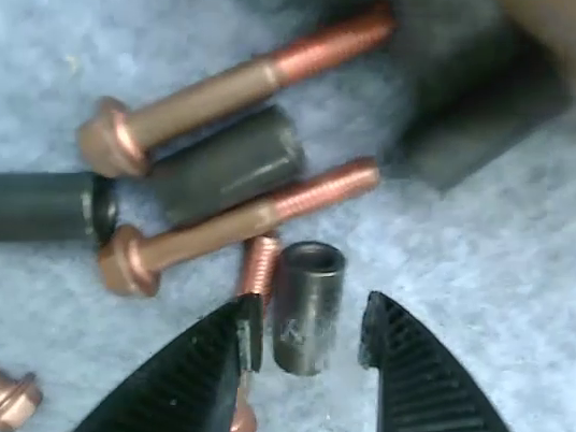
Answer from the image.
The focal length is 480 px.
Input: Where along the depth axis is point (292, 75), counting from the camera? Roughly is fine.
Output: roughly 11 cm
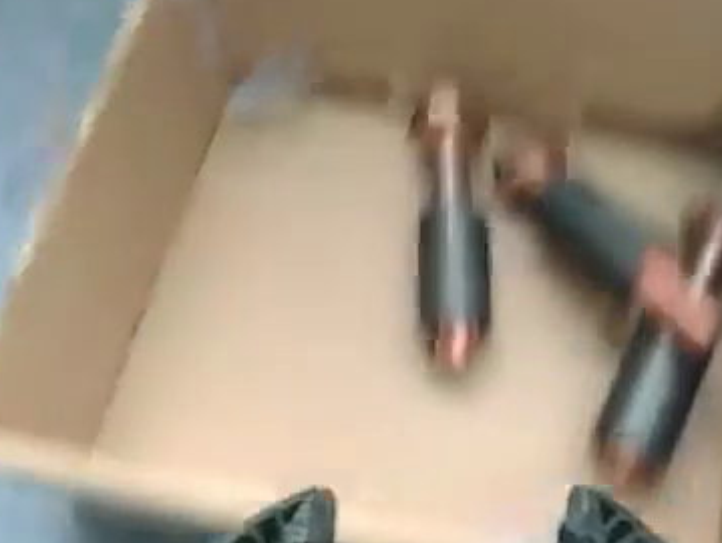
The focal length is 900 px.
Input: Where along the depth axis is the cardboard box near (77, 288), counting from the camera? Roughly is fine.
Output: roughly 21 cm
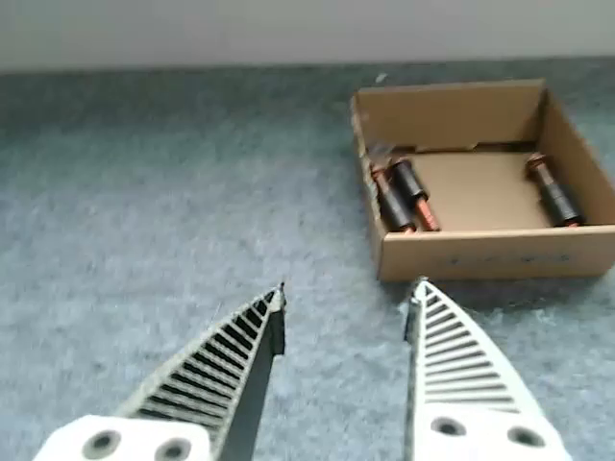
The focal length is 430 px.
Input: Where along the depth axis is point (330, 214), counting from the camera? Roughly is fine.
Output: roughly 33 cm
